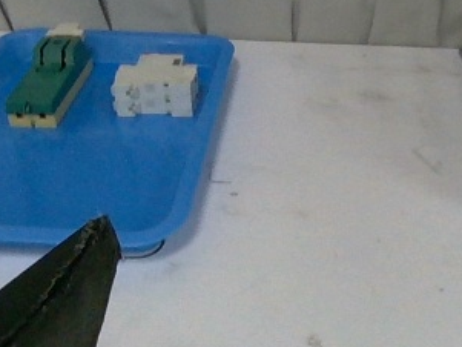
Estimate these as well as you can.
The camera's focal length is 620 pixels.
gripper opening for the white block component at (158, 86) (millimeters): 80
